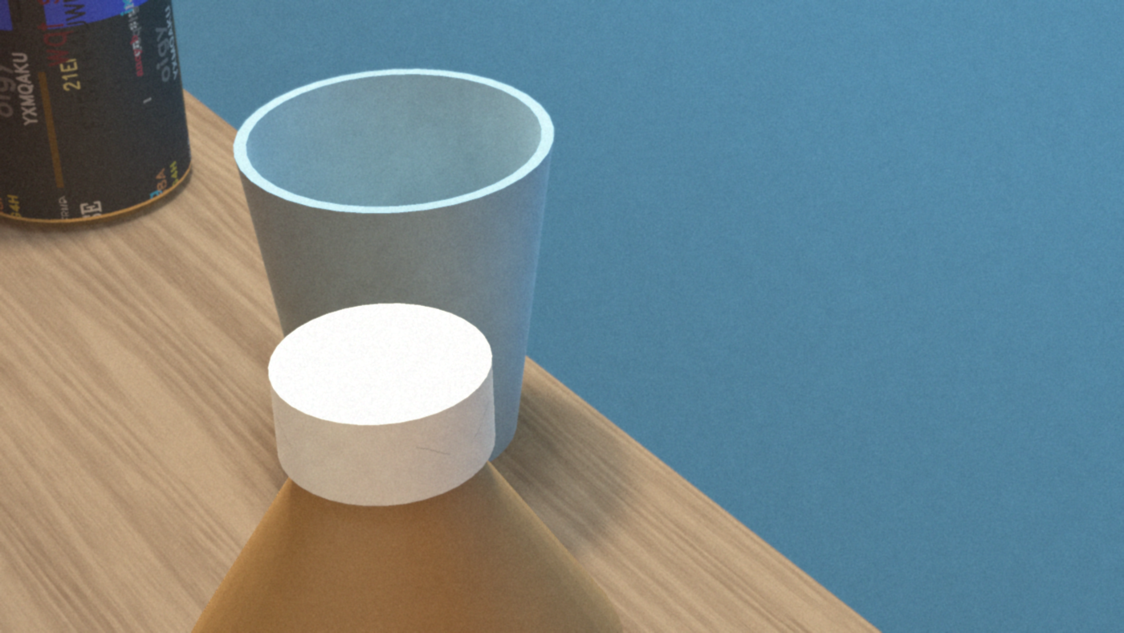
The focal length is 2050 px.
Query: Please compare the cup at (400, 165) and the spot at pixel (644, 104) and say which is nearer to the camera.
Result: The cup at (400, 165)
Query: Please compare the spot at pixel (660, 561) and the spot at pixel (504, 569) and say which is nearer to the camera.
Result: The spot at pixel (504, 569)
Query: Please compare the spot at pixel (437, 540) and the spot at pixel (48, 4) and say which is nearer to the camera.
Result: The spot at pixel (437, 540)
